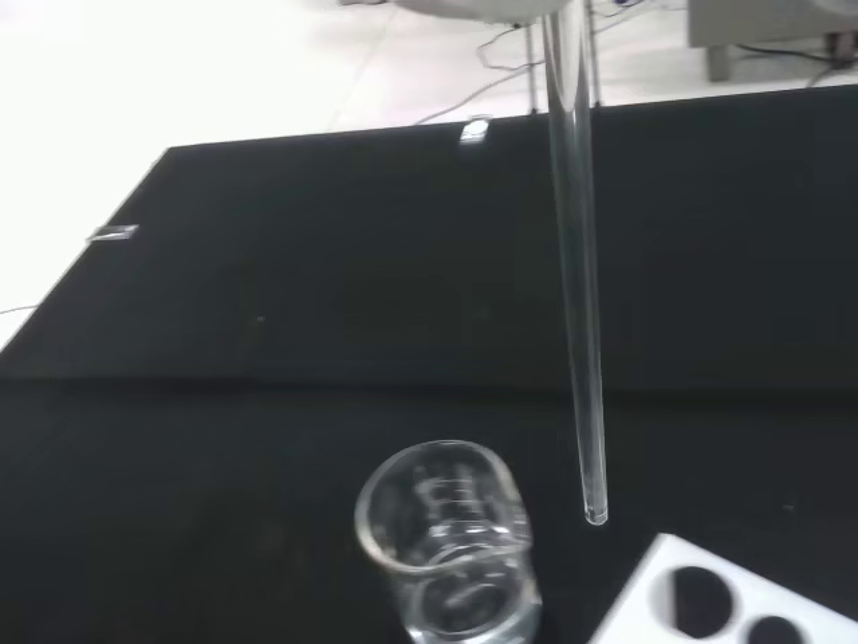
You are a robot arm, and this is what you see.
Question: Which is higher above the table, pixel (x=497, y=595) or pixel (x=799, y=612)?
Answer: It's pixel (x=799, y=612).

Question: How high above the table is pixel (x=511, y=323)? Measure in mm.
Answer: Its height is 0 millimetres.

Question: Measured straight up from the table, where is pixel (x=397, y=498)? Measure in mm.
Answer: It's 79 millimetres up.

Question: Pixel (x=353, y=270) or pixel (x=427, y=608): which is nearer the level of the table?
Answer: Pixel (x=353, y=270) is lower.

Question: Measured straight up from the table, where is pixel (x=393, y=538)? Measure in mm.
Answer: Its height is 66 millimetres.

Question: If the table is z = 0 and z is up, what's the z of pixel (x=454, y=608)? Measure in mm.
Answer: Its height is 52 millimetres.

